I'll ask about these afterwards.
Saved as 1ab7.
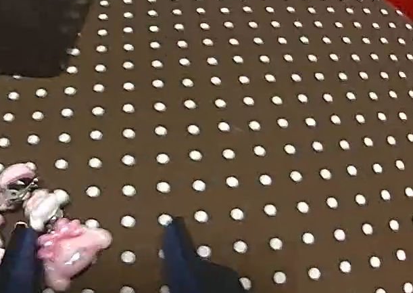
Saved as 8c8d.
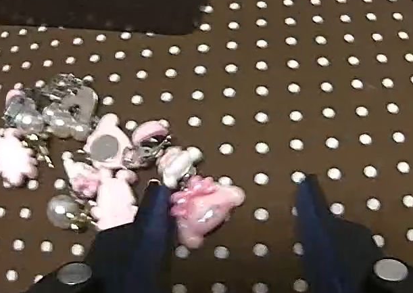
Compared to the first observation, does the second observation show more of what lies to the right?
No
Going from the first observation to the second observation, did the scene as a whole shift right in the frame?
Yes
